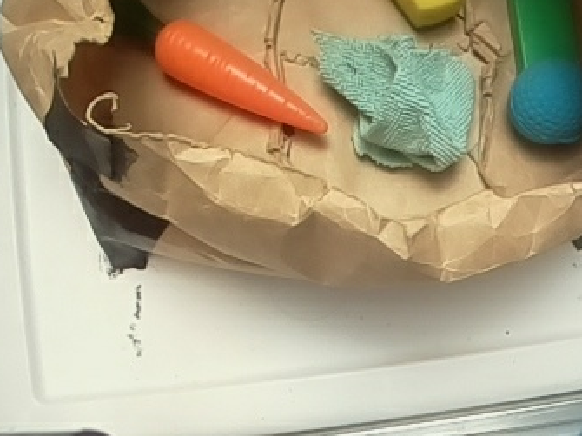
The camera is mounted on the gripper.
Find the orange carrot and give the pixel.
(x=235, y=73)
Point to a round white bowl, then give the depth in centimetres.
Round white bowl not found.
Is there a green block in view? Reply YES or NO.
YES.
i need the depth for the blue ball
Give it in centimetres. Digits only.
26.0
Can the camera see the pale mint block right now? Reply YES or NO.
NO.
